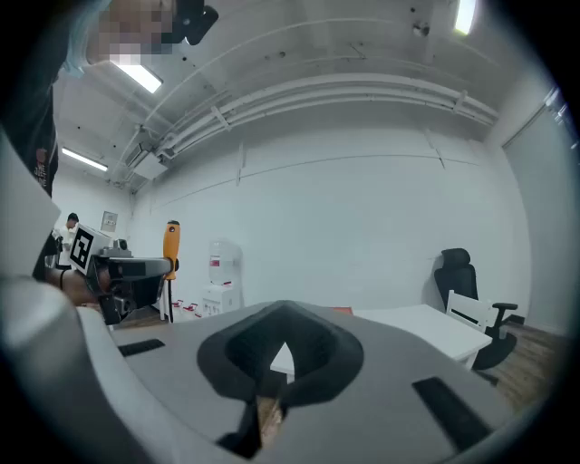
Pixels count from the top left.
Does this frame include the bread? No
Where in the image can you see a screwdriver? (169, 241)
